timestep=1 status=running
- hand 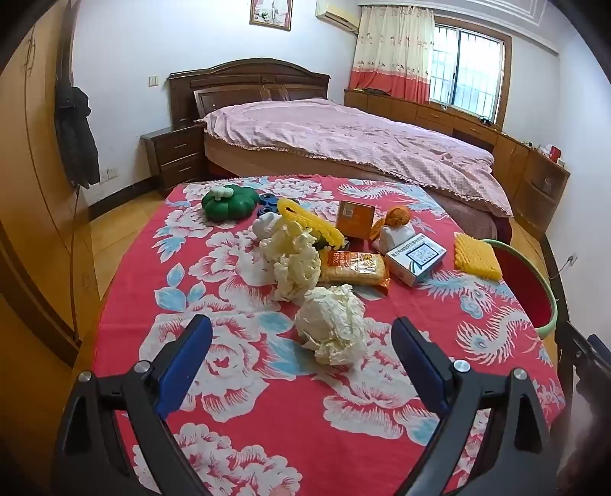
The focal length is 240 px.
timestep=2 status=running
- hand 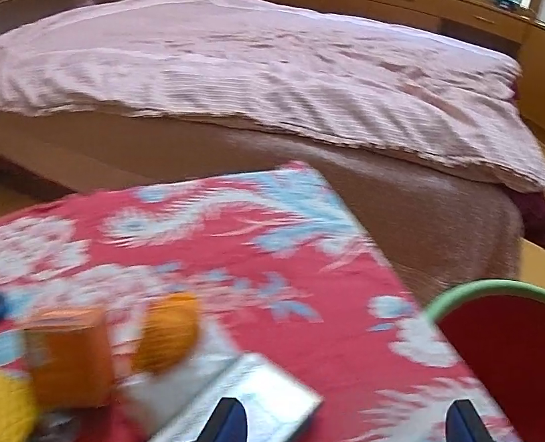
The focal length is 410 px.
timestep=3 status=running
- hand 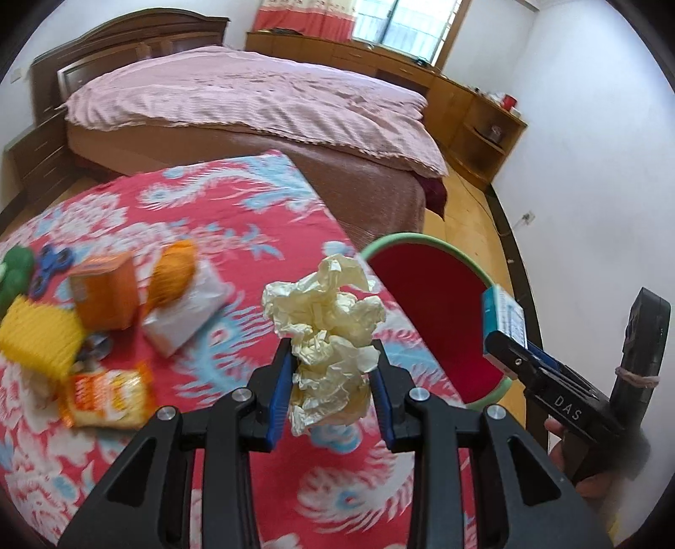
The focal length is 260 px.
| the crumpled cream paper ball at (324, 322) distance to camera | 4.3 inches |
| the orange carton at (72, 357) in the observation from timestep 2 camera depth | 7.1 inches |
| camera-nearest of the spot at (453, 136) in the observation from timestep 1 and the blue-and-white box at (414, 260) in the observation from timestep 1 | the blue-and-white box at (414, 260) in the observation from timestep 1 |
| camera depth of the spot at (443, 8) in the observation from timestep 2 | 98.0 inches |
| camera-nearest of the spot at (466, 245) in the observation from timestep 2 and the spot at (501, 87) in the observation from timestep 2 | the spot at (466, 245) in the observation from timestep 2 |
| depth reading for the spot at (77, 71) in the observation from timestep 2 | 42.1 inches |
